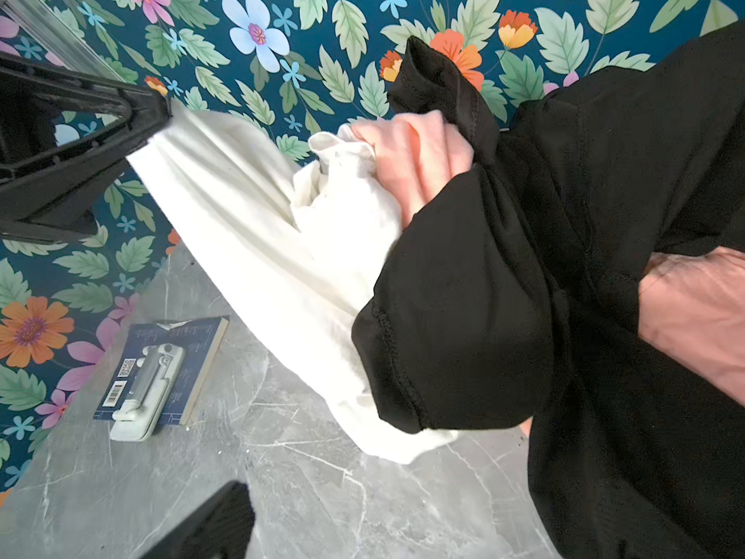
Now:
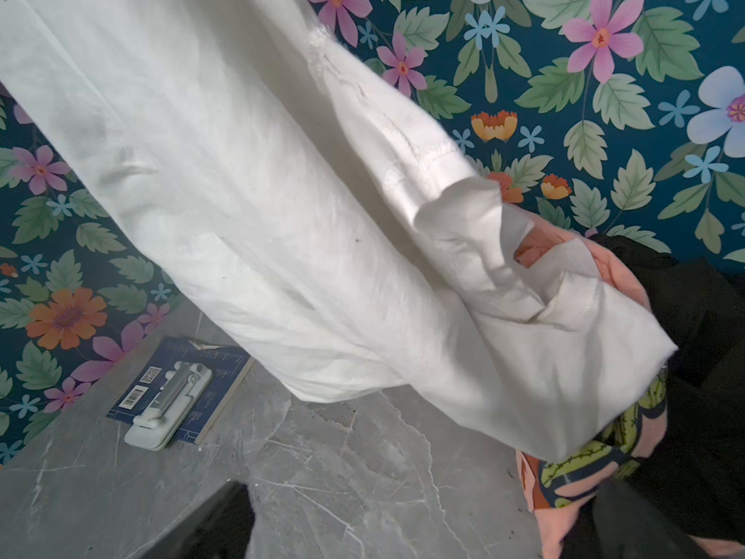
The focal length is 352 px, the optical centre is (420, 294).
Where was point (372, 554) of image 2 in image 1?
[374, 494]
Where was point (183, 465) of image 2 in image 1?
[174, 448]
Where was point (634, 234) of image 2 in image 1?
[625, 62]
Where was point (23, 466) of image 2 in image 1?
[30, 483]
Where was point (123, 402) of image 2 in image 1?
[106, 401]
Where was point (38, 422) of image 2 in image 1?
[40, 439]
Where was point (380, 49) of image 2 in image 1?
out of view
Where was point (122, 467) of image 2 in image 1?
[118, 463]
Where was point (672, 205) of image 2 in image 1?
[666, 6]
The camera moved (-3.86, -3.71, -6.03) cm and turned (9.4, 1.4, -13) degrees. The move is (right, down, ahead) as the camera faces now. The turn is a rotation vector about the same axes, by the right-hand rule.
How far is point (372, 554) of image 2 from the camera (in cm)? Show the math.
Same point in image 1: (374, 494)
Lens distortion: small, but non-square pixels can throw off triangulation
Estimated depth ≈ 31.5 cm
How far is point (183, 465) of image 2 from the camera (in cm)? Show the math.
Same point in image 1: (174, 448)
Lens distortion: small, but non-square pixels can throw off triangulation
Estimated depth ≈ 42.6 cm
